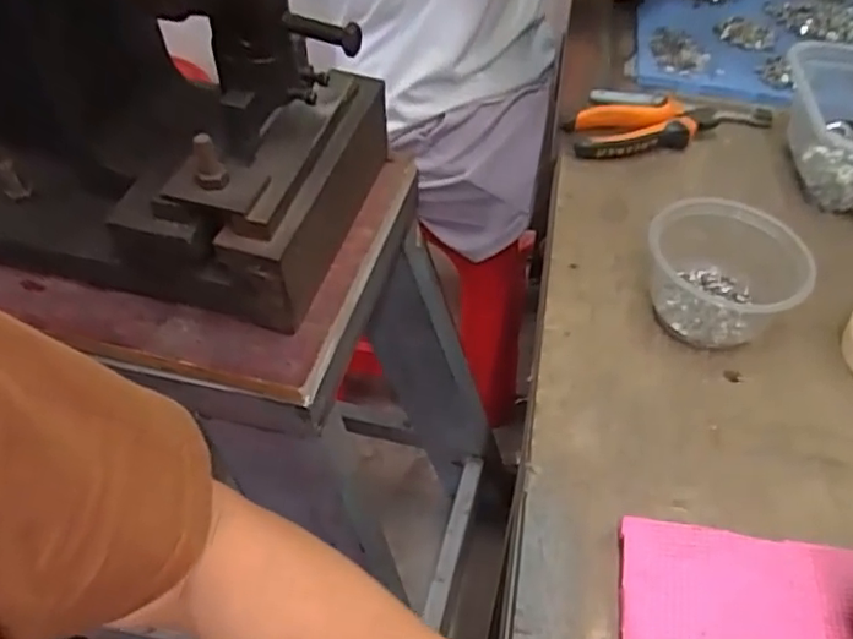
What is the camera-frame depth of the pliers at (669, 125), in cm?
67.5
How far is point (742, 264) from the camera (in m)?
0.501
